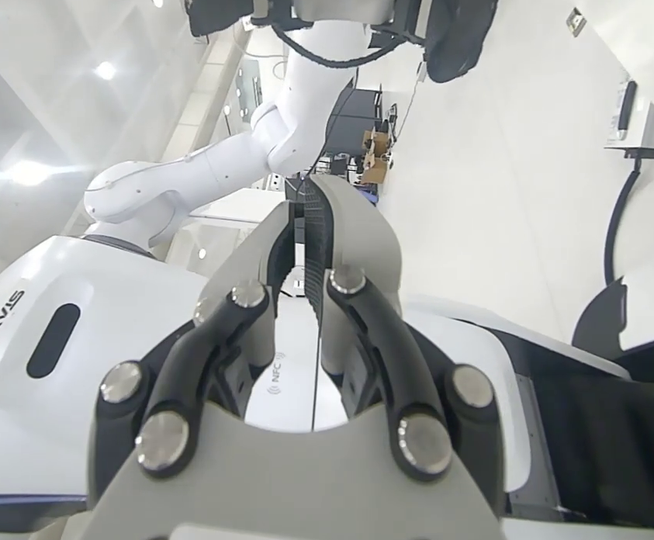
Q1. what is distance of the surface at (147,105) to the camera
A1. about 482 cm

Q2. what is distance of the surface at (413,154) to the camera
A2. about 346 cm

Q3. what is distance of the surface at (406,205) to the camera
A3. about 363 cm

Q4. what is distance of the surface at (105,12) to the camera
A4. about 371 cm

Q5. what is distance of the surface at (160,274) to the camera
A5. about 41 cm

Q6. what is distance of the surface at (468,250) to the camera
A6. about 221 cm

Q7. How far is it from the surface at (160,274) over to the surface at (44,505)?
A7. about 22 cm

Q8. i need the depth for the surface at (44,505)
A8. about 35 cm

